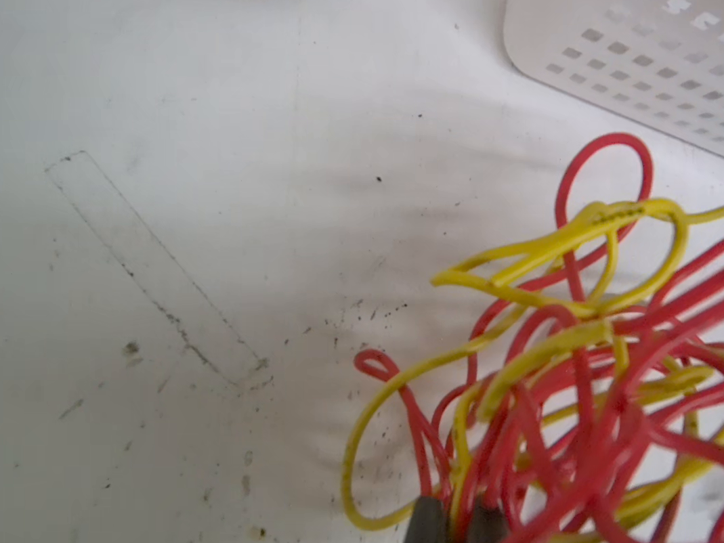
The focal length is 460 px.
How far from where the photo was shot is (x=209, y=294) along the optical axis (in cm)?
15.8

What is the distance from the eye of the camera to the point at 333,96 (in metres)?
0.176

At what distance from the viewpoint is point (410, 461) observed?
152 mm

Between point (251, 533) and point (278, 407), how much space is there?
0.111 feet

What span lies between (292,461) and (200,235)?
74 mm

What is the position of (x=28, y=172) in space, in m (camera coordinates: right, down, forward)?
(-0.097, -0.028, 0.160)

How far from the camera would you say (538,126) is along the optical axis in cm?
18.3

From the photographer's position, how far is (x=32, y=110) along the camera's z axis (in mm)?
164

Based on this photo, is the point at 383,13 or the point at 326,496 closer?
the point at 326,496

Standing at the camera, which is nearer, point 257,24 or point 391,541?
point 391,541

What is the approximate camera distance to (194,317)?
0.156 m

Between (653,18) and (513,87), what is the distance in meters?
0.067

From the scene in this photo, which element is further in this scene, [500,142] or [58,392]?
[500,142]

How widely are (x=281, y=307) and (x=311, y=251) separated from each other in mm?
20

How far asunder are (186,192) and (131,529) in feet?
0.307

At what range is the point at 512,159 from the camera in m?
0.179

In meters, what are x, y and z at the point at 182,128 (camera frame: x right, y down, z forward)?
(-0.058, -0.045, 0.168)

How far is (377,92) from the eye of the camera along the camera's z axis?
0.178 metres

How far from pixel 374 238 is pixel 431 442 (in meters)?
0.069

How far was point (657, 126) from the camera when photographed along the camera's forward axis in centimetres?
18.5

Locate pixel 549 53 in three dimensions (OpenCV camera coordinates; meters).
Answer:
(0.073, -0.079, 0.163)
